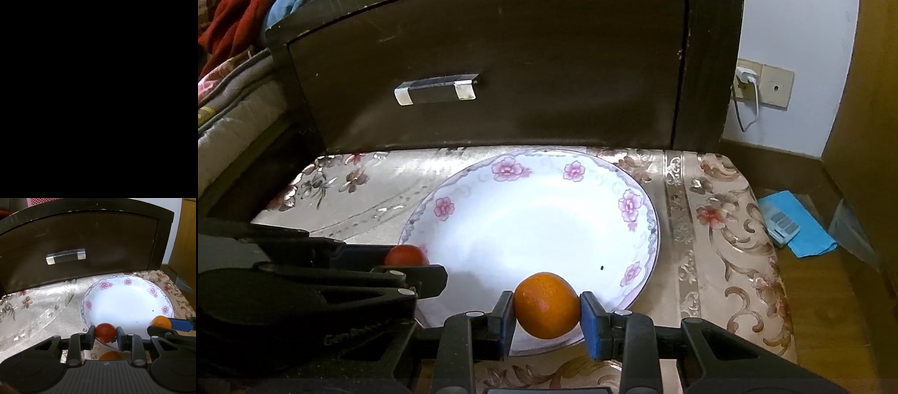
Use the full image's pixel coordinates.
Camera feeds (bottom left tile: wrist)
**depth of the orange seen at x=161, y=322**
Approximately 14.3 cm

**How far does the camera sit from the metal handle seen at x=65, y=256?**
Approximately 22.4 cm

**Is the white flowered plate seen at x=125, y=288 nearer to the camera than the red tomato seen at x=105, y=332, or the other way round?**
The red tomato

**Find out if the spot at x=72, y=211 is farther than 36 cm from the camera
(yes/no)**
No

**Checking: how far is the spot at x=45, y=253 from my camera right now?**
Approximately 22.3 cm

